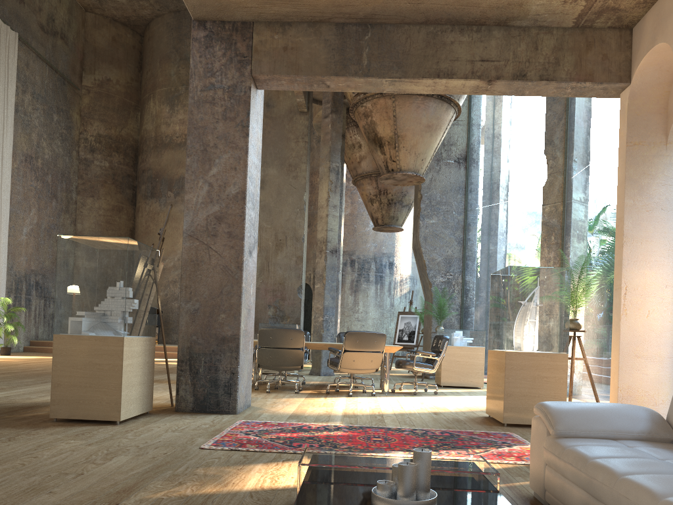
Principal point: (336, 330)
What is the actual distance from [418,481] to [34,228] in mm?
18065

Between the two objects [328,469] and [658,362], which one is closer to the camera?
[328,469]

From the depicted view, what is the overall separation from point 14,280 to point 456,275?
12.3 meters

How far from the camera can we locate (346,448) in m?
4.09

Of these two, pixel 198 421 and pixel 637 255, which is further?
pixel 637 255

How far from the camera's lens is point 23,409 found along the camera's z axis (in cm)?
540

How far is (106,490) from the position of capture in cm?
280

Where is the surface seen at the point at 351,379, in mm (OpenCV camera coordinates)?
(207, 677, 8078)

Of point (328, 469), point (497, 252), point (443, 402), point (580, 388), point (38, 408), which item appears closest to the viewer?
point (328, 469)

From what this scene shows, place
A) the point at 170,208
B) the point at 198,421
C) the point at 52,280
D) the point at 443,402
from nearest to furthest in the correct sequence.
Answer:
1. the point at 198,421
2. the point at 170,208
3. the point at 443,402
4. the point at 52,280

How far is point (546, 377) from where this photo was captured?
5509 millimetres

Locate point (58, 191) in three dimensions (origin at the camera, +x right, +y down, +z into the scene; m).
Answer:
(-8.88, -4.43, 18.42)

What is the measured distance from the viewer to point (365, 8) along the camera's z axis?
17.6 feet

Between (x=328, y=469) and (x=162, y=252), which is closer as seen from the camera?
(x=328, y=469)

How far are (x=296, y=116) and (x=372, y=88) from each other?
7.27 meters

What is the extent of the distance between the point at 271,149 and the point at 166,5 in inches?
406

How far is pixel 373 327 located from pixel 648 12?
559 inches

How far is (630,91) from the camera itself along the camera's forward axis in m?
5.54

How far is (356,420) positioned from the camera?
5547mm

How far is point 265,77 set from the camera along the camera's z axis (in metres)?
5.68

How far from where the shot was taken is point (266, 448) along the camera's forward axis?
3.95m

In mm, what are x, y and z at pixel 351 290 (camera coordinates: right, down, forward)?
(487, -1328, 19025)

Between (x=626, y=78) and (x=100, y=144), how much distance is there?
18.6 m
